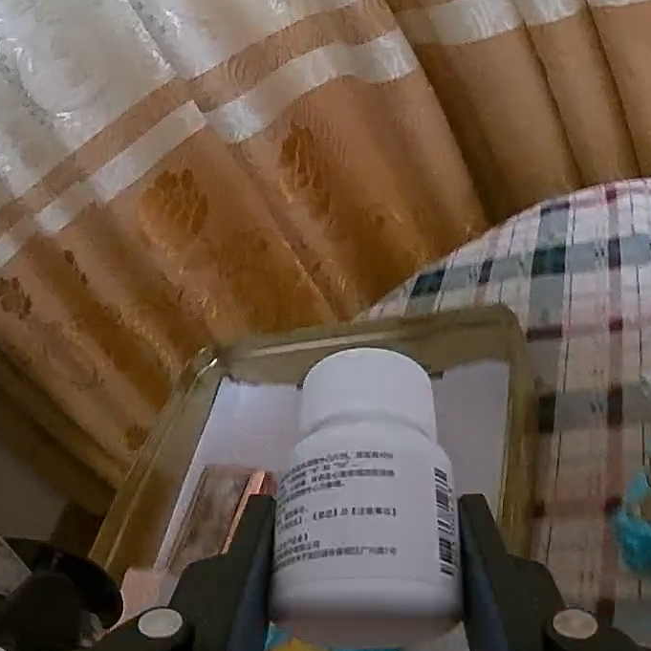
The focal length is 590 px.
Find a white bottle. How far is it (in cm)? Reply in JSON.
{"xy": [367, 500], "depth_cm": 9.5}
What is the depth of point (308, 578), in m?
0.090
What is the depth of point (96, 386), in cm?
89.7
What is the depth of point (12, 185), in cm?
58.5
